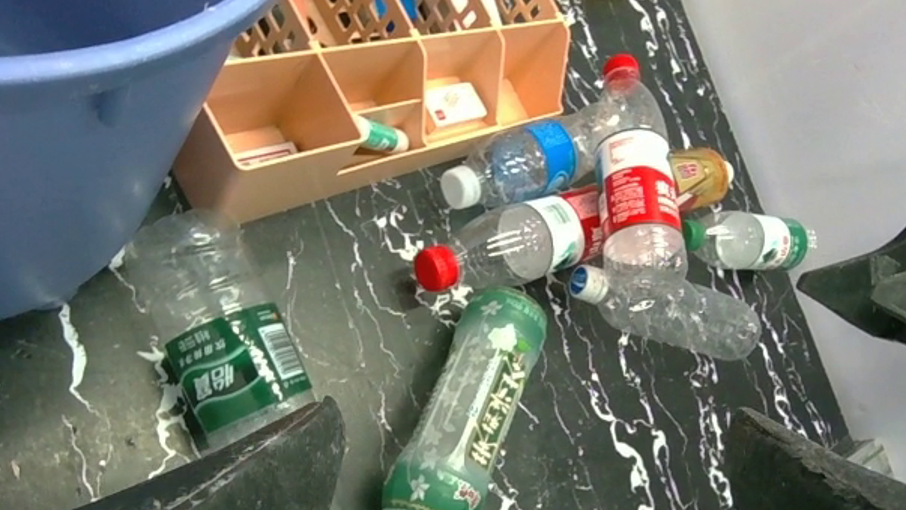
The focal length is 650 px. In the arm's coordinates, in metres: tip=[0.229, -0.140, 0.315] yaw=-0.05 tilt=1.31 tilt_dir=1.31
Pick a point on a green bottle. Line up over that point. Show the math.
Green bottle: at (440, 473)
Spot straight below the gripper: (211, 506)
Gap right in the image ≈ 0.111 m
Gap up in the image ≈ 0.023 m
Image right, in the arm's axes = (cos(yaw), sin(yaw)) = (cos(-0.05), sin(-0.05)) = (0.999, -0.050)
Image up, in the arm's axes = (-sin(yaw), cos(yaw)) = (0.050, 0.999)
Move = gap right × image right + gap up × image up = 0.111 × (0.999, -0.050) + 0.023 × (0.050, 0.999) = (0.112, 0.017) m
Target = tip + move = (0.229, -0.140) + (0.112, 0.017) = (0.341, -0.123) m
Distance to move = √(0.112² + 0.017²) = 0.113 m
Lined up already (within 0.02 m)? 0.113 ≥ 0.02, so no
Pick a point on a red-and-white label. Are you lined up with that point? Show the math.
Red-and-white label: at (640, 194)
Spot straight below the gripper: (211, 506)
Gap right in the image ≈ 0.238 m
Gap up in the image ≈ 0.238 m
Image right, in the arm's axes = (cos(yaw), sin(yaw)) = (cos(-0.05), sin(-0.05)) = (0.999, -0.050)
Image up, in the arm's axes = (-sin(yaw), cos(yaw)) = (0.050, 0.999)
Move = gap right × image right + gap up × image up = 0.238 × (0.999, -0.050) + 0.238 × (0.050, 0.999) = (0.250, 0.226) m
Target = tip + move = (0.229, -0.140) + (0.250, 0.226) = (0.479, 0.086) m
Distance to move = √(0.250² + 0.226²) = 0.337 m
Lined up (within 0.02 m)? 0.337 ≥ 0.02, so no
